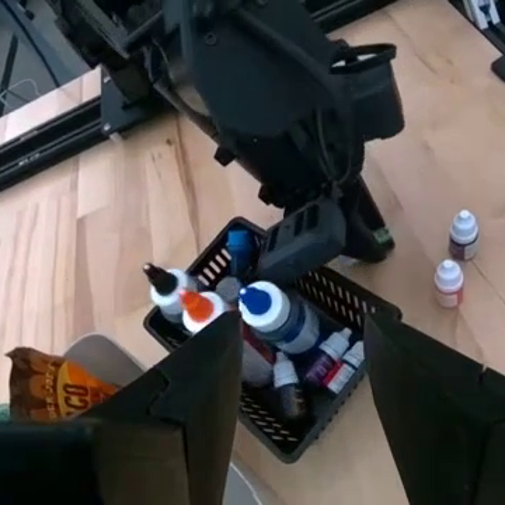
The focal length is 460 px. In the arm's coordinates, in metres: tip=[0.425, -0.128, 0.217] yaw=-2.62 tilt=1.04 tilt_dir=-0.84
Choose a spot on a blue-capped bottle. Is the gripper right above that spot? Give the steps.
Blue-capped bottle: at (268, 309)
Going straight down, the gripper lands at: (405, 497)
Gap right in the image ~ -0.048 m
Gap up in the image ~ 0.079 m
Image right, in the arm's axes = (cos(yaw), sin(yaw)) = (cos(-2.62), sin(-2.62)) = (-0.867, -0.498)
Image up, in the arm's axes = (-sin(yaw), cos(yaw)) = (0.498, -0.867)
Move = gap right * image right + gap up * image up = -0.048 * (-0.867, -0.498) + 0.079 * (0.498, -0.867) = (0.081, -0.045) m
Goal = tip + move = (0.425, -0.128) + (0.081, -0.045) = (0.506, -0.173) m
Length of the move = sqrt(0.081**2 + (-0.045)**2) = 0.093 m
Lined up (within 0.02 m)? 0.093 >= 0.02, so no
